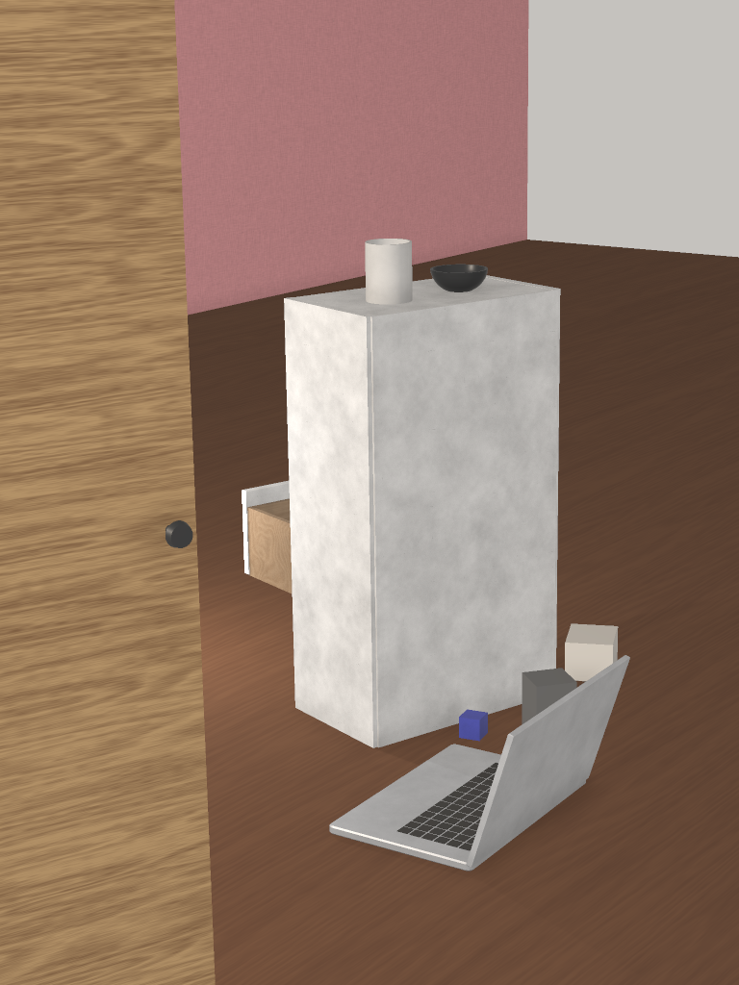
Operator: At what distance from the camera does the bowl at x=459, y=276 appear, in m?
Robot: 2.82 metres
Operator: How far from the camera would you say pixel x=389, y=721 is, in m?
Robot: 2.84 metres
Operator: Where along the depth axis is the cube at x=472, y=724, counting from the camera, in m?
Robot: 2.85 metres
